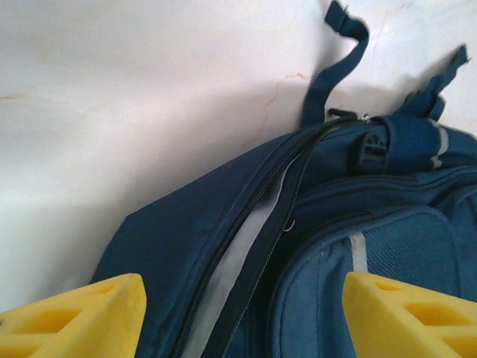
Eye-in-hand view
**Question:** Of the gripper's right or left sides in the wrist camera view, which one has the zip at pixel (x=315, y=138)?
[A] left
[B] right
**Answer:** [B]

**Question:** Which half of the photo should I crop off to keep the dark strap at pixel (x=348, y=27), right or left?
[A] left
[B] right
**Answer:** [A]

